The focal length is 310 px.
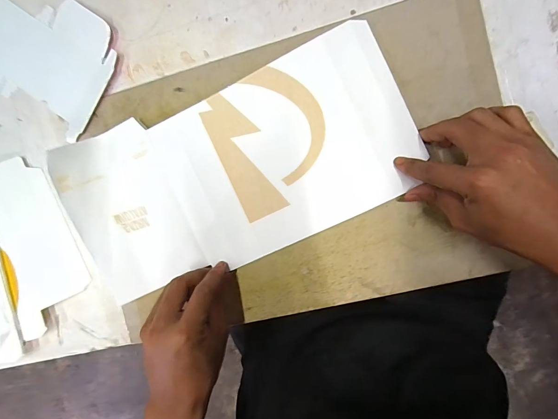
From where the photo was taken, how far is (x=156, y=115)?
342 mm

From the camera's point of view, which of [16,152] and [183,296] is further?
[16,152]

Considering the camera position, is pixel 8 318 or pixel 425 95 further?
pixel 8 318

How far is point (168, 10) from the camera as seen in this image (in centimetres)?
33.4

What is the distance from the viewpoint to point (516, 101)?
0.300 m

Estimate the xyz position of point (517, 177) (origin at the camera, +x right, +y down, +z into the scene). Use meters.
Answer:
(0.167, -0.022, 0.214)

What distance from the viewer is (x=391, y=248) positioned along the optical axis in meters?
0.323

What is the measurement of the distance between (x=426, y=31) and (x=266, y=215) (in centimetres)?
24.4

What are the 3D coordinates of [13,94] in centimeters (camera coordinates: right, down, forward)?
(-31.6, -13.7, 36.3)

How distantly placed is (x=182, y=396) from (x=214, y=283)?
10.4 cm

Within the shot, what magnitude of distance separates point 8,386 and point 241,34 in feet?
5.619

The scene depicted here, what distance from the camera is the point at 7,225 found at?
1.204 feet

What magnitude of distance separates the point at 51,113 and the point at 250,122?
24.3 centimetres

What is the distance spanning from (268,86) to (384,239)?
200 millimetres

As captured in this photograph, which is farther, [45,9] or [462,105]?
[45,9]

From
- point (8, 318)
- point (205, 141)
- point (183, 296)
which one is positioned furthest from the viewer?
point (8, 318)

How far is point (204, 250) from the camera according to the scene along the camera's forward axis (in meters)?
0.336

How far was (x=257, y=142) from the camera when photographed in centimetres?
32.1

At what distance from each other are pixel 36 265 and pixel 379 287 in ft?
1.355

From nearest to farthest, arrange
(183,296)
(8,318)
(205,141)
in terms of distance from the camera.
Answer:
1. (183,296)
2. (205,141)
3. (8,318)

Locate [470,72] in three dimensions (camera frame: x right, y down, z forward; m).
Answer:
(0.189, -0.135, 0.303)

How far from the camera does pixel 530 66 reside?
0.975 ft

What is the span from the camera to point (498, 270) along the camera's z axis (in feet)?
1.020
